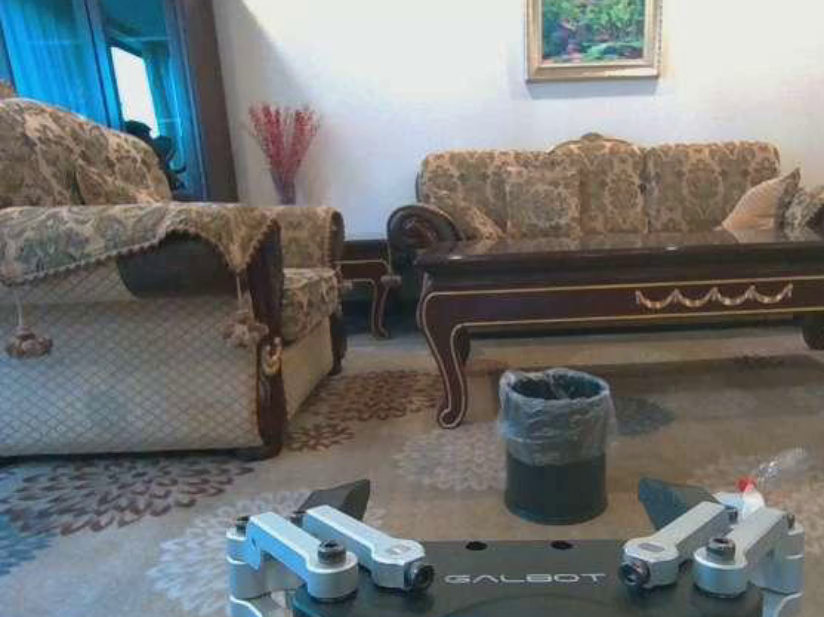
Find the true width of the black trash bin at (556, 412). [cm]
20.7

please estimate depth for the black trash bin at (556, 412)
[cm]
113.6

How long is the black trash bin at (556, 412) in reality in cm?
34.6

